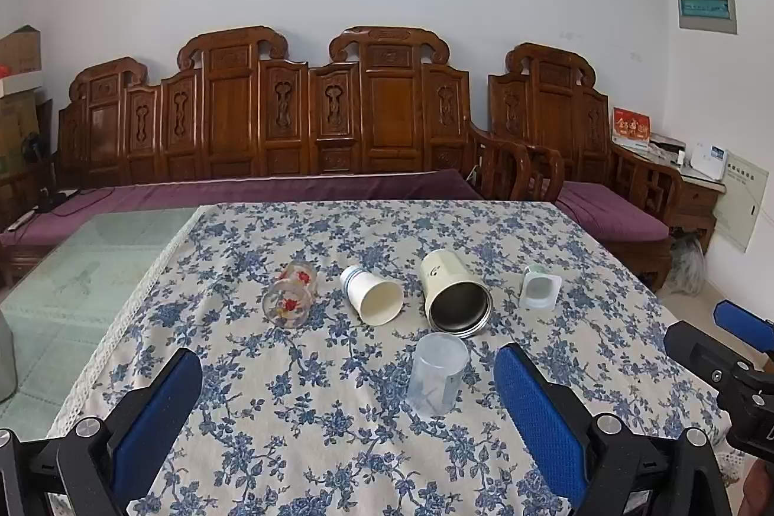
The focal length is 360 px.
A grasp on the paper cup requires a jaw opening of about 6.4 cm.
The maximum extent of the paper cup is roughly 9.0 cm.
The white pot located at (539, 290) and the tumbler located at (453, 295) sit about 15.8 cm from each other.
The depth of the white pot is 51.6 cm.
